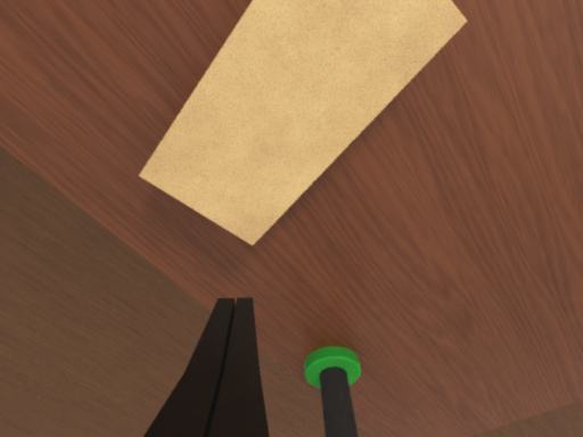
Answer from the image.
Q1. Guess how far the box at (290, 101) is from the lens.
A. 25.8 centimetres
B. 88.8 centimetres
C. 47.9 centimetres
A1. A

Q2. Guess how far the point at (83, 194) is from the lens.
A. 122.0 centimetres
B. 37.0 centimetres
C. 82.0 centimetres
D. 55.1 centimetres
A2. B

Q3. Guess how far the point at (169, 365) is from the lens.
A. 203.7 centimetres
B. 409.0 centimetres
C. 50.5 centimetres
D. 101.5 centimetres
A3. A

Q4. Guess how far the point at (380, 436) is from the lens.
A. 69.0 centimetres
B. 146.2 centimetres
C. 309.7 centimetres
D. 32.6 centimetres
A4. A

